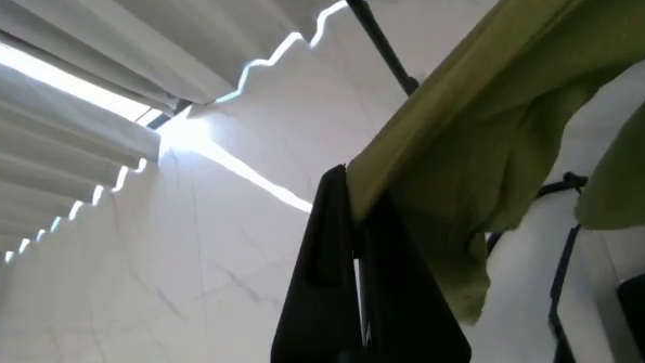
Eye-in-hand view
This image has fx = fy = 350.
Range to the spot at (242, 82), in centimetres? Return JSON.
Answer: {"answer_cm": 151.6}
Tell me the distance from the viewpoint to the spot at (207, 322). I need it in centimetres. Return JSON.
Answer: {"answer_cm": 121.9}
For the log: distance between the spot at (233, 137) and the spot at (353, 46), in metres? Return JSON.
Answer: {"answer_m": 0.595}
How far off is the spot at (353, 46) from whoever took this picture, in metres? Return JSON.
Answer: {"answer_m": 1.294}
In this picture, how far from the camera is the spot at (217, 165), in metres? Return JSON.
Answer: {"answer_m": 1.447}
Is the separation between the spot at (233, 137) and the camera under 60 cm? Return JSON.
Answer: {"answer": false}
